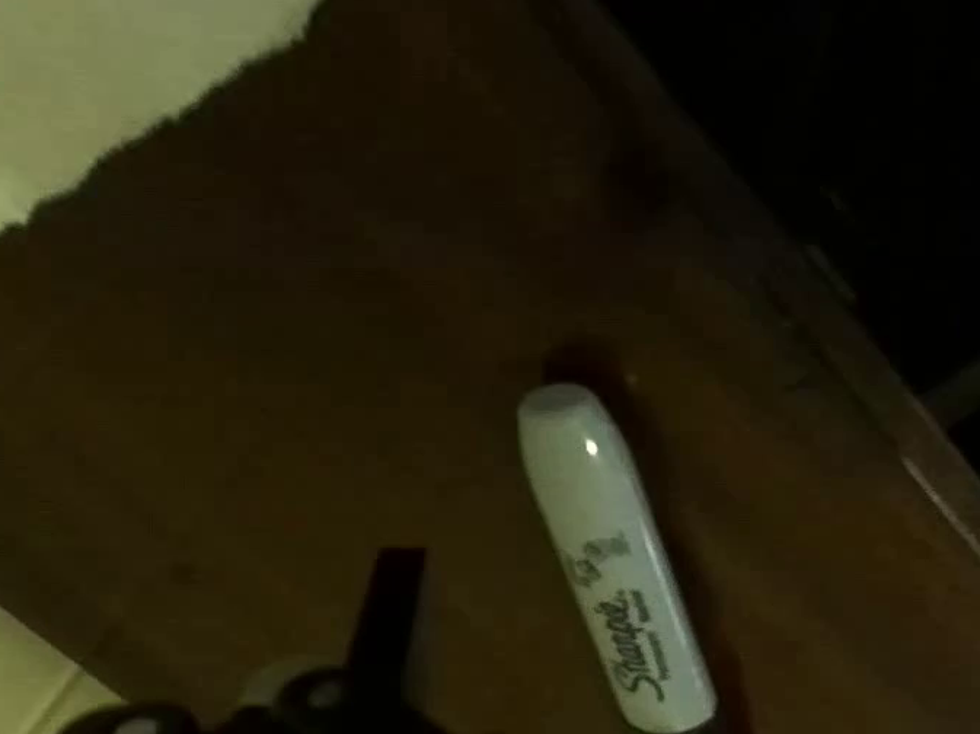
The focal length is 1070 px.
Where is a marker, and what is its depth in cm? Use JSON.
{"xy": [578, 459], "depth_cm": 18.6}
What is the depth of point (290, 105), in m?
0.170
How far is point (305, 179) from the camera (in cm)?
18.0
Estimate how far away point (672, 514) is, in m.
0.203
